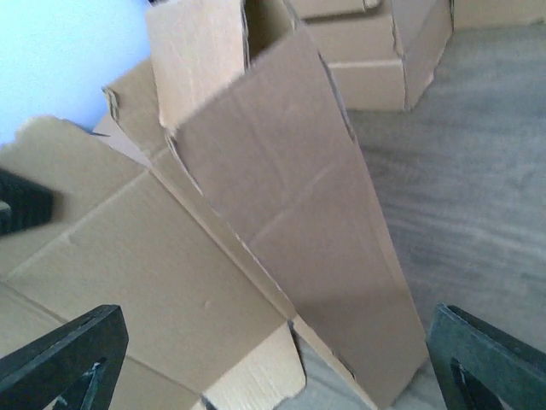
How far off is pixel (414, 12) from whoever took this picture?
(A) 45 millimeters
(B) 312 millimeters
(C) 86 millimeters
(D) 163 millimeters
B
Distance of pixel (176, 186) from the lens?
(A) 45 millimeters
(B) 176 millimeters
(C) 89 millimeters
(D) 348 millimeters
B
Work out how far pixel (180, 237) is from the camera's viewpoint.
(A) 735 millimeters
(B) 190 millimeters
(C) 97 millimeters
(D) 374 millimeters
B
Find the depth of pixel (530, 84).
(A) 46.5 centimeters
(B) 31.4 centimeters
B
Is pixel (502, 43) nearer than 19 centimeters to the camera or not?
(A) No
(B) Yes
A
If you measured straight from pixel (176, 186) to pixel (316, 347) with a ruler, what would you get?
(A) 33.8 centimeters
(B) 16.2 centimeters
B
